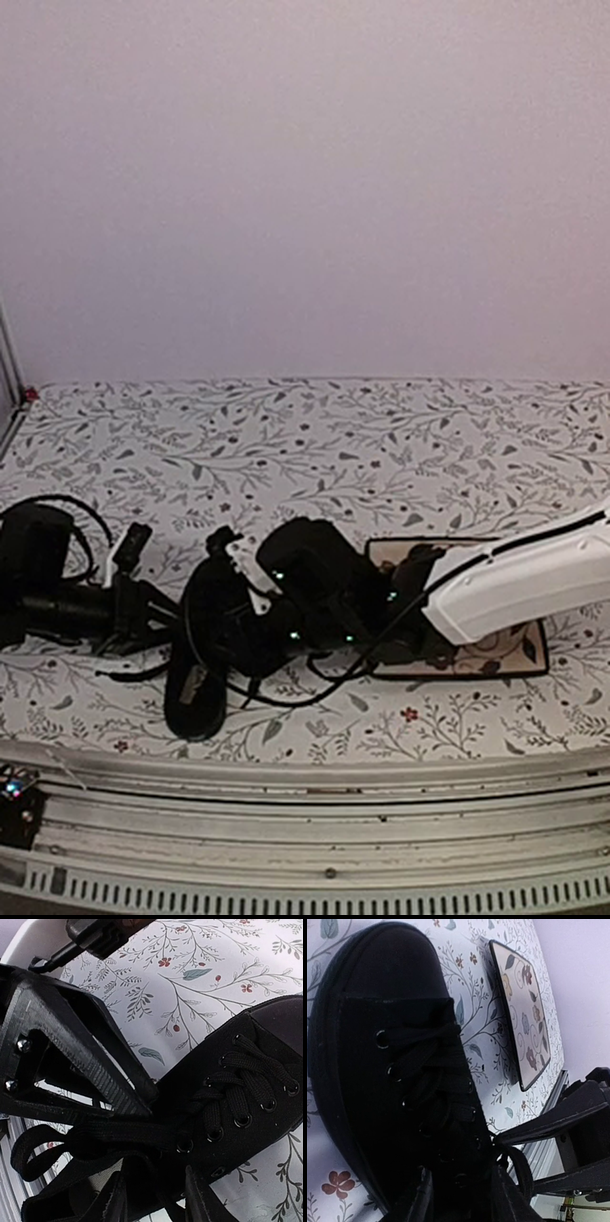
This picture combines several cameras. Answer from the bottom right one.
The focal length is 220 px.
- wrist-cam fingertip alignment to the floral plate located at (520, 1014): Right by 89 mm; up by 24 mm
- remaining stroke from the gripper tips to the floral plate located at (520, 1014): 261 mm
